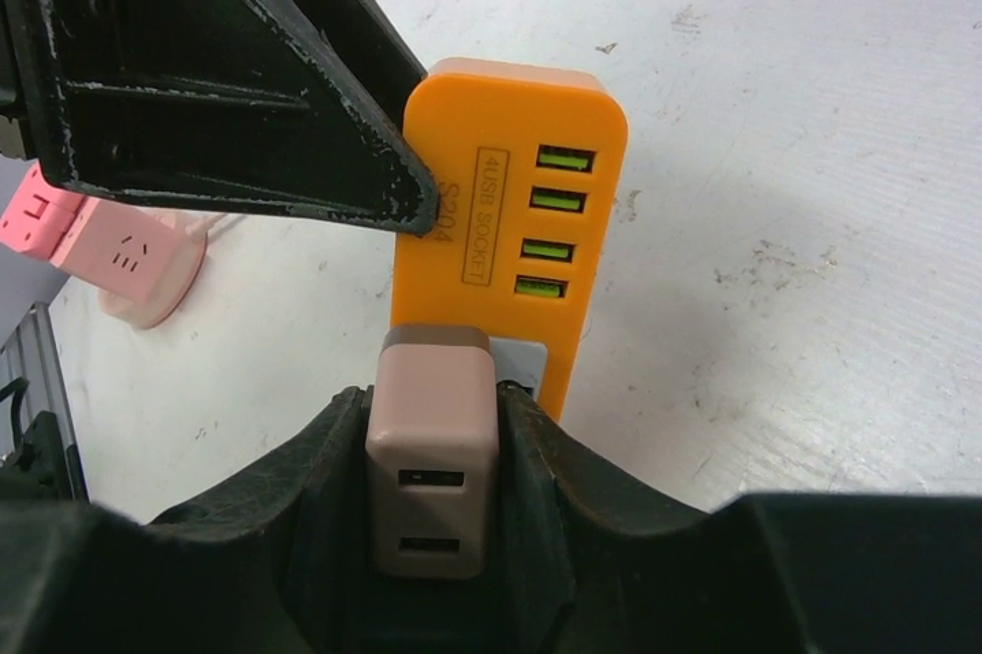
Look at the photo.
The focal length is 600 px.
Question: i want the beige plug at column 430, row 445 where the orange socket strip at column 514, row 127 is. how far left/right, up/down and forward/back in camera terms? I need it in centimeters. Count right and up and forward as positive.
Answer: (1.8, 6.5, 1.5)

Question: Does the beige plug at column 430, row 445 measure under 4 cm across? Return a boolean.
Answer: True

